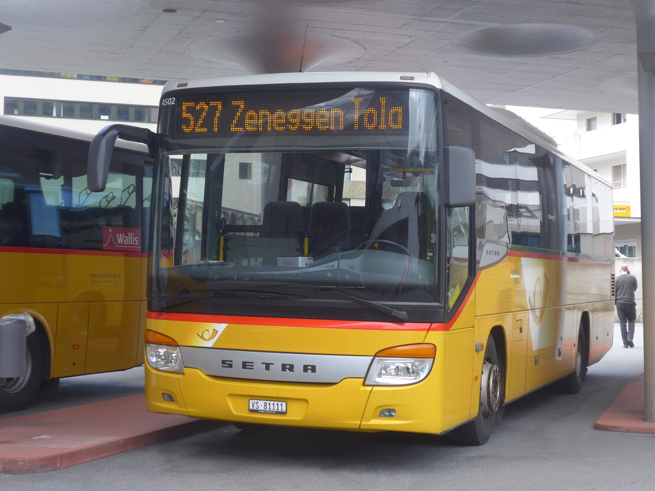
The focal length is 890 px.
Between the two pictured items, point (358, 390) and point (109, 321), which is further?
point (109, 321)

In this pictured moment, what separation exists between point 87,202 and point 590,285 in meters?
7.48

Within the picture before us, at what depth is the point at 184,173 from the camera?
749cm

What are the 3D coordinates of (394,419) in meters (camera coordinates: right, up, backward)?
(0.52, -1.33, -6.78)

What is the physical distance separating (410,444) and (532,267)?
2.65 metres

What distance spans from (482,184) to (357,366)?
237 centimetres

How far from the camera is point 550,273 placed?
10.8 meters

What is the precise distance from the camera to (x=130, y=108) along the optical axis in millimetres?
68139

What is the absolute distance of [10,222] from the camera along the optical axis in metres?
10.3

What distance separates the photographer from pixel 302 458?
776cm

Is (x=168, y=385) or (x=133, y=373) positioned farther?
(x=133, y=373)

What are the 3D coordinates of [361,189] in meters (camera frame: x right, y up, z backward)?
(0.26, 0.44, -6.92)

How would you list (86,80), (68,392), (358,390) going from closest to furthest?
(358,390), (68,392), (86,80)

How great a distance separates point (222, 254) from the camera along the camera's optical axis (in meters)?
7.21

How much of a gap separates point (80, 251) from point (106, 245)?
0.48 meters

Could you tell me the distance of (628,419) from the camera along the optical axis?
9781mm

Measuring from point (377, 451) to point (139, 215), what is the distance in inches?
218

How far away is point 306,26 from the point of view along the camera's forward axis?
14.7 metres

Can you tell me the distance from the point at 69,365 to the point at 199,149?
16.0 feet

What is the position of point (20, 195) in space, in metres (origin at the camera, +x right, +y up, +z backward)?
(-3.62, 0.59, -10.47)

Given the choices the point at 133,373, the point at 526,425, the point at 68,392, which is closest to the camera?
the point at 526,425

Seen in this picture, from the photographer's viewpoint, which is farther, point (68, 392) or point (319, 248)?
point (68, 392)

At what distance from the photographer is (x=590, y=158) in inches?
1920
